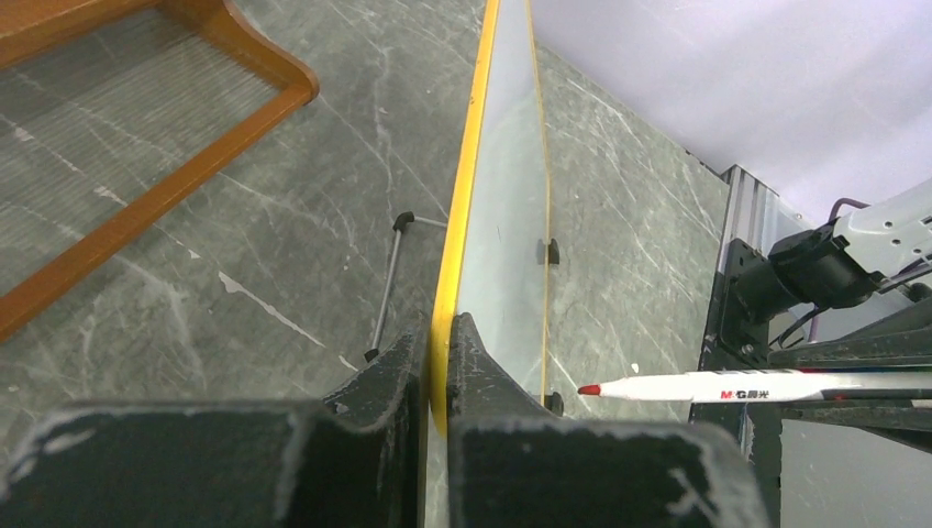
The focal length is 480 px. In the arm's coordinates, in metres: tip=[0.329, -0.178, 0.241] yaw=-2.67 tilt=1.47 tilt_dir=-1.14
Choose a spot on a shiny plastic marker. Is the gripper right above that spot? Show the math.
Shiny plastic marker: pixel (729, 385)
Where the gripper would land: (333, 460)
Offset right in the image ≈ 0.089 m
Offset up in the image ≈ -0.016 m (measured parallel to the ground, though from here the point appears above the landing spot)
Image right, in the arm's axes = (cos(yaw), sin(yaw)) = (cos(-2.67), sin(-2.67)) = (-0.891, -0.454)
Image up, in the arm's axes = (-sin(yaw), cos(yaw)) = (0.454, -0.891)
Move = offset right × image right + offset up × image up = 0.089 × (-0.891, -0.454) + (-0.016) × (0.454, -0.891) = (-0.087, -0.026) m
New position = tip + move = (0.329, -0.178) + (-0.087, -0.026) = (0.242, -0.204) m
Length of the move = √((-0.087)² + (-0.026)²) = 0.091 m
Lined up (within 0.02 m)? 0.091 ≥ 0.02, so no
